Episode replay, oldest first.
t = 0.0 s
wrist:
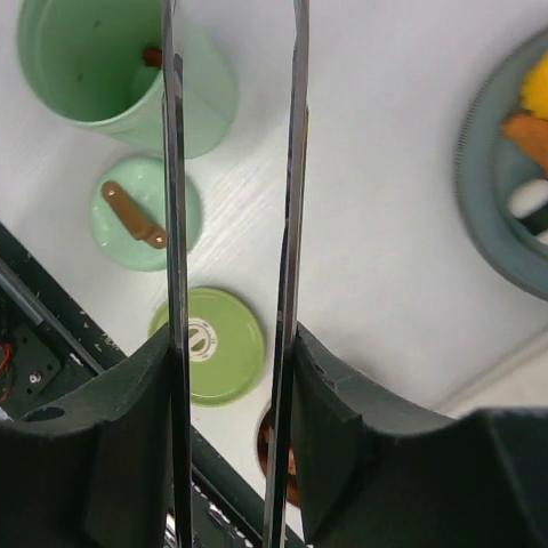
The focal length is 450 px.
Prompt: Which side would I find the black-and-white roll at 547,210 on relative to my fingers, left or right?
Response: Right.

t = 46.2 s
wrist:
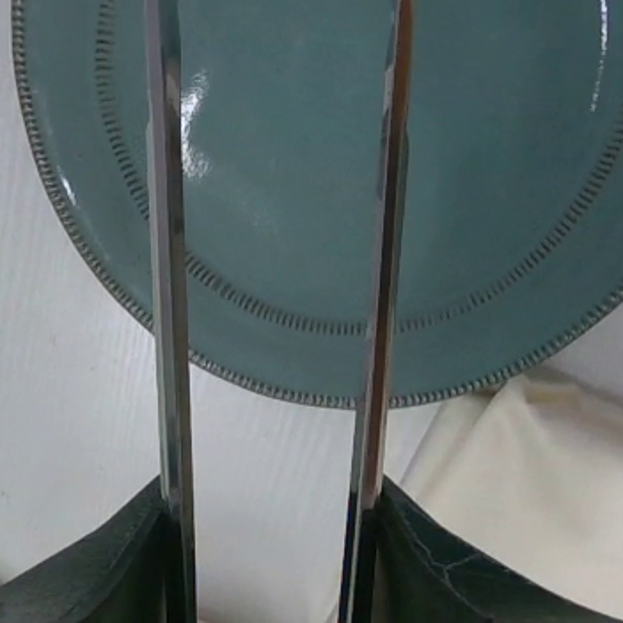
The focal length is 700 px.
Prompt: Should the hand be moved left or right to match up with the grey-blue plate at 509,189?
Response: Right.

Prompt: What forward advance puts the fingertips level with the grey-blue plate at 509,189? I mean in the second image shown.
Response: Approximately 0.114 m.

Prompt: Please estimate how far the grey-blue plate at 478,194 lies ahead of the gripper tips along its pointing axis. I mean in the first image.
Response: Approximately 0.184 m.

